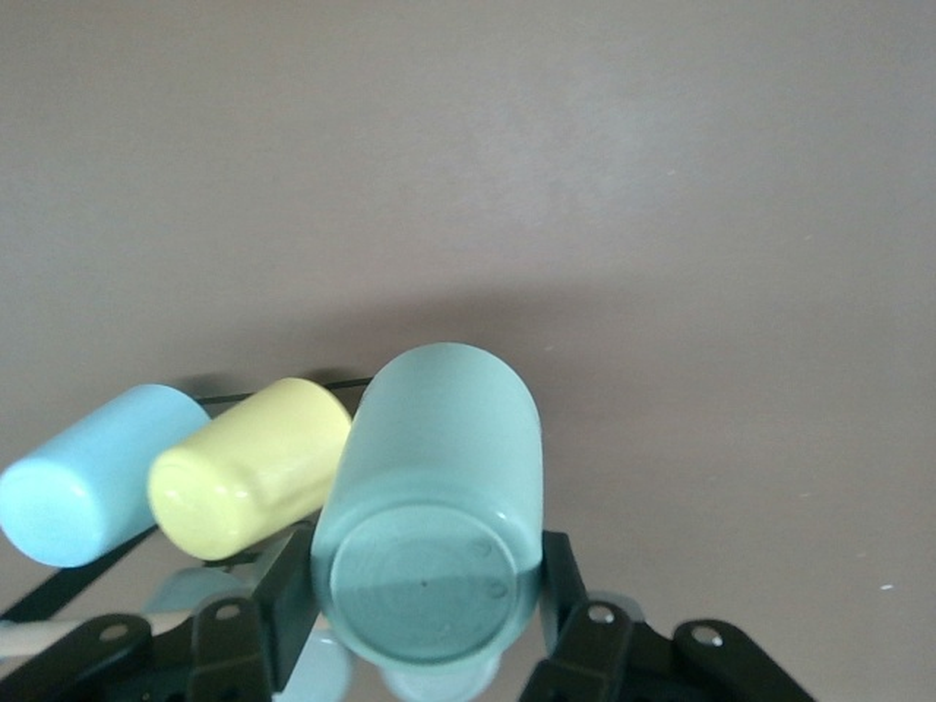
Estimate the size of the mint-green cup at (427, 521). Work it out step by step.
Real span ~ 10.2 cm
Edge pixels: (427, 345), (427, 670)
Span in pixels = 670 - 345 = 325 px
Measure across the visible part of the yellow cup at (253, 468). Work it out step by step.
Real span ~ 6.3 cm
Edge pixels: (220, 414), (286, 523)
Span in pixels = sqrt((286 - 220)**2 + (523 - 414)**2) = 127 px
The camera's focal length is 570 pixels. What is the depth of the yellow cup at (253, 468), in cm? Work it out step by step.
Depth = focal length * real span / span in pixels = 570 * 6.3 / 127 = 28.3 cm
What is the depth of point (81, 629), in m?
0.106
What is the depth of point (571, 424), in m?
0.401
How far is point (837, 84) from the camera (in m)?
0.343
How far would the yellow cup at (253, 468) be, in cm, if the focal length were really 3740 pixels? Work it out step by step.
Depth = focal length * real span / span in pixels = 3740 * 6.3 / 127 = 185.5 cm
